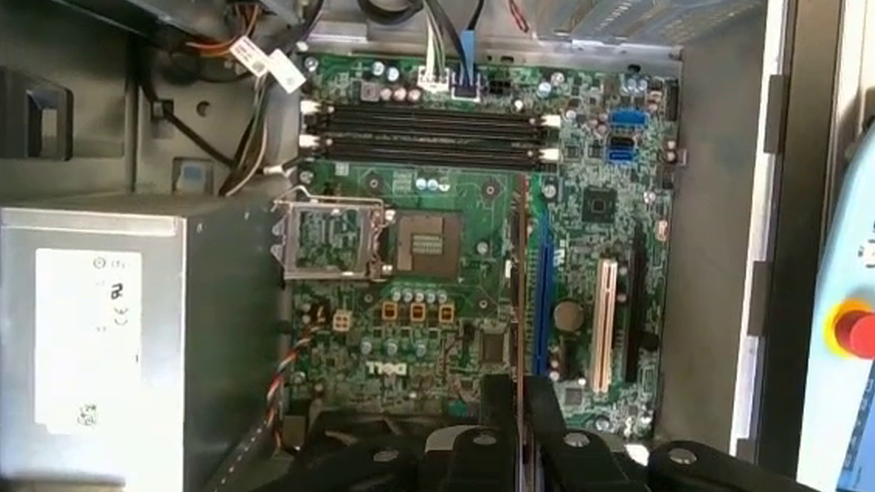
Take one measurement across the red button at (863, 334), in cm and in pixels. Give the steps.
Real span ≈ 2.8 cm
Edge pixels: (863, 311), (863, 357)
Span in the image = 357 - 311 = 46 px
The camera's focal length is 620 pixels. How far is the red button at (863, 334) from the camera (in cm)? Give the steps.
Depth = focal length · real span / span in the image = 620 · 2.8 / 46 = 37.7 cm
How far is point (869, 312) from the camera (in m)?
0.37
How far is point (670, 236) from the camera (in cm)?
40.4
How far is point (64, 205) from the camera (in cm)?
26.1
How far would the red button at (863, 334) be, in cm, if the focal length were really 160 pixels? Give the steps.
Depth = focal length · real span / span in the image = 160 · 2.8 / 46 = 9.7 cm
